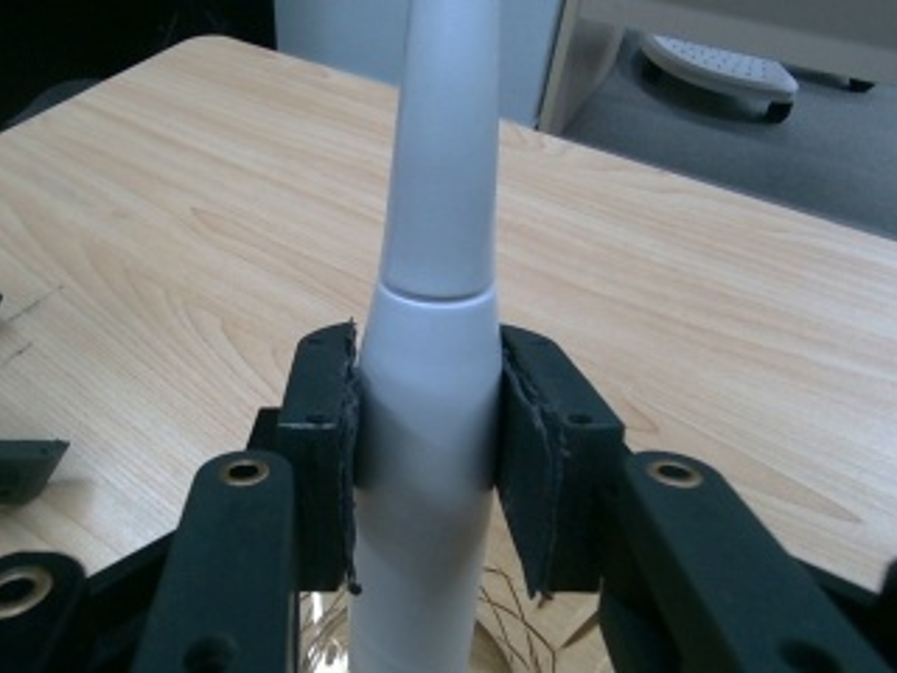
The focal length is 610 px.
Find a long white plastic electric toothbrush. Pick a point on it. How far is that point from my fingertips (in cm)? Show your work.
Where the fingertips would meet: at (417, 371), depth ≈ 11.2 cm
Long white plastic electric toothbrush: at (430, 363), depth ≈ 8.5 cm
Forward = object depth - fingertip depth = 8.5 - 11.2 = -2.7 cm
Right of the fingertips ≈ 0.0 cm
Down from the fingertips ≈ -0.3 cm
Total distance = √(forward² + right² + down²) = √((-2.7)² + 0.0² + (-0.3)²) = 2.7 cm
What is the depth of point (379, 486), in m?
0.093
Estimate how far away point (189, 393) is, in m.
0.254
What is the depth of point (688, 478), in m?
0.069
